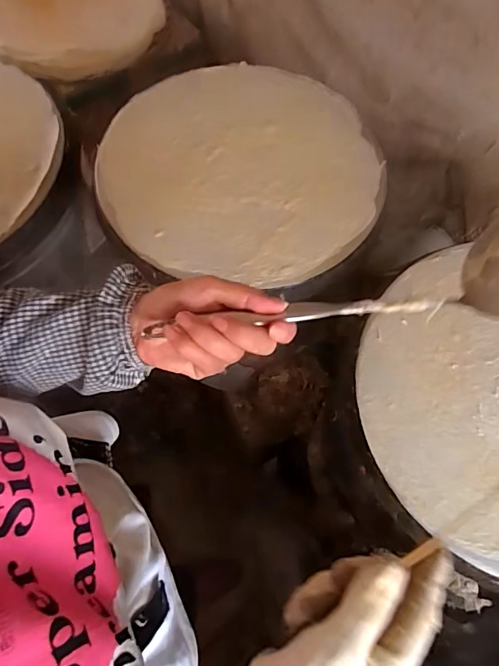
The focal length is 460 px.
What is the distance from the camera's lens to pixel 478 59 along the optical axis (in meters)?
0.689

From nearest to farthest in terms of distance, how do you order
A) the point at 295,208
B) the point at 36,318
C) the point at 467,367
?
the point at 36,318 < the point at 467,367 < the point at 295,208

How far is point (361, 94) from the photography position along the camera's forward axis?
923 mm

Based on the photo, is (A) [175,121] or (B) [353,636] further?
(A) [175,121]

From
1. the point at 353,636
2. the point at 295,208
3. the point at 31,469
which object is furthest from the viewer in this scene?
the point at 295,208

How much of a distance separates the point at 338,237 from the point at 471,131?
386 millimetres

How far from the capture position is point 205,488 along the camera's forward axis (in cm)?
129.8

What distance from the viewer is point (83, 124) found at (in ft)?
3.286

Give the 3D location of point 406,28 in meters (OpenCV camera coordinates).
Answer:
(0.251, -0.486, 0.734)

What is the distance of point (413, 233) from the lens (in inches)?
39.94

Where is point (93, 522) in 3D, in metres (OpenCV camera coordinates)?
(-0.118, 0.144, 0.347)

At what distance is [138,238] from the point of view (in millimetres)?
578

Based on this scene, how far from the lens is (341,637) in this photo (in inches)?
10.78

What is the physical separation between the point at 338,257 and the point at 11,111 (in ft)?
1.709

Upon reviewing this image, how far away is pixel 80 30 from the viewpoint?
38.40 inches

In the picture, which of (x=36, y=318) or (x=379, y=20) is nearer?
(x=36, y=318)

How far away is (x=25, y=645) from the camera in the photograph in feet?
0.791

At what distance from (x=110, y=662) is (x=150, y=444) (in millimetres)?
1098

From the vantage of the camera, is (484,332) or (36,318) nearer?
(36,318)

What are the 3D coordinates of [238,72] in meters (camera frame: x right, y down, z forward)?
(-0.017, -0.406, 0.715)

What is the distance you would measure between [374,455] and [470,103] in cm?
60.7

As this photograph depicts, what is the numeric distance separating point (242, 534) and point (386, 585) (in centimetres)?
101.2

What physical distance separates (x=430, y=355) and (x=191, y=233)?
1.077 feet
